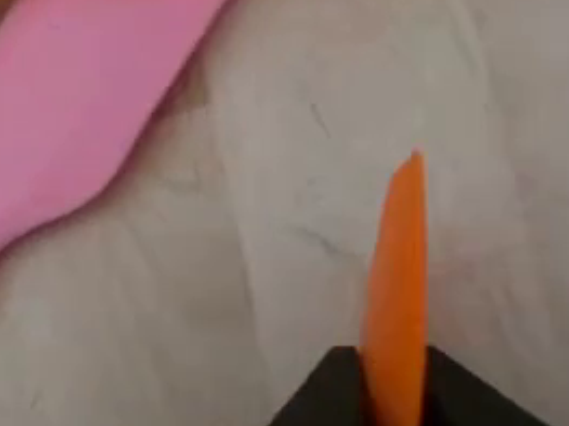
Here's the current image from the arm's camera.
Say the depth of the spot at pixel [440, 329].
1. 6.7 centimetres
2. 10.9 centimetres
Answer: 2
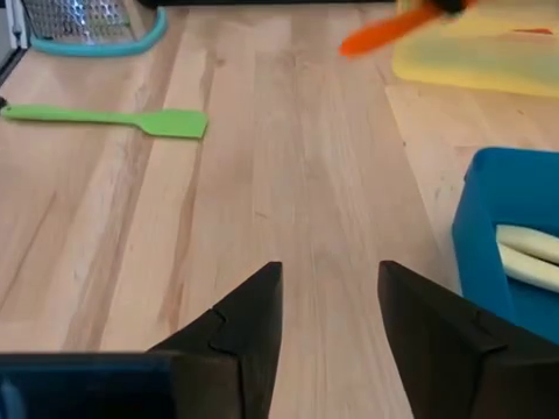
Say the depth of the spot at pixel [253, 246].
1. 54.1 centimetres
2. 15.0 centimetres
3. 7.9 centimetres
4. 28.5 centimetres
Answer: 4
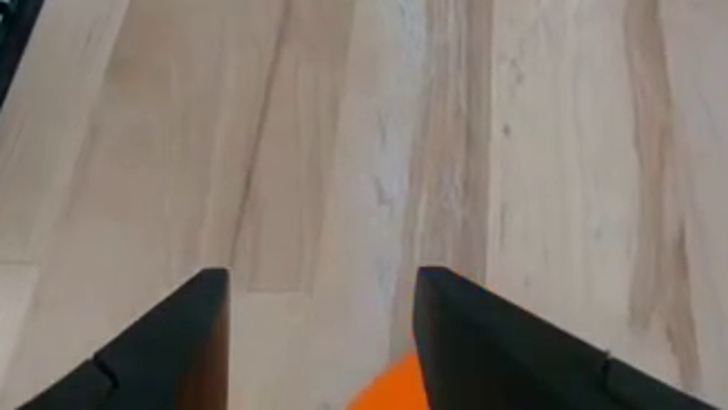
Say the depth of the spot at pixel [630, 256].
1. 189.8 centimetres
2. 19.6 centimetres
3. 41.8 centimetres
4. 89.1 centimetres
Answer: 2
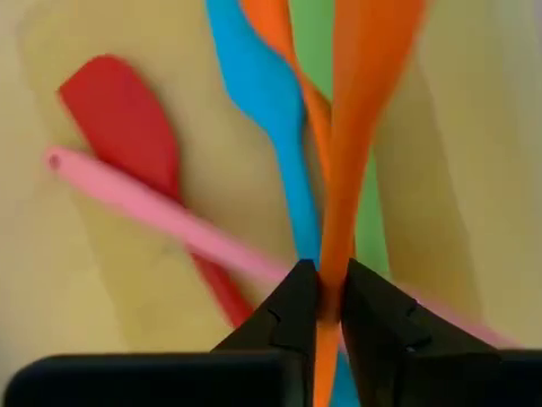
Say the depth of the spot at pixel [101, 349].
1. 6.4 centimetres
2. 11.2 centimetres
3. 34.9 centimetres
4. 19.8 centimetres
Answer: 4
